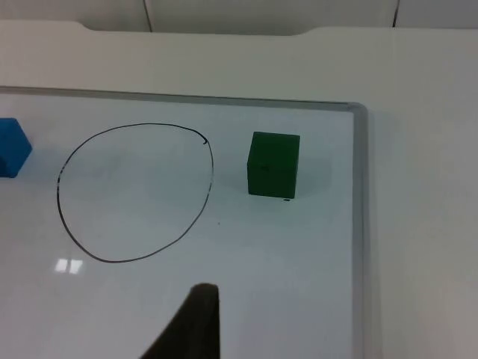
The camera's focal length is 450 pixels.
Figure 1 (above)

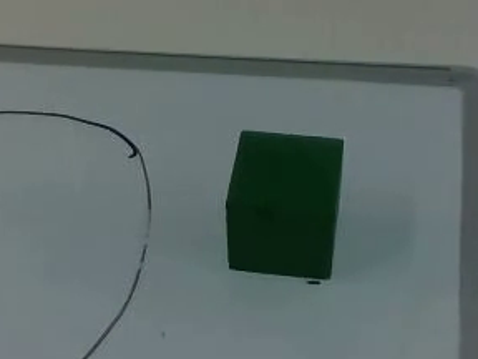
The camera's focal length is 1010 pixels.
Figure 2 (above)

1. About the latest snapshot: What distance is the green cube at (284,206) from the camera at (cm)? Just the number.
45
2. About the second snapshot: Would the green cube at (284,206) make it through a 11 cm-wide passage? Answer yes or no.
Yes.
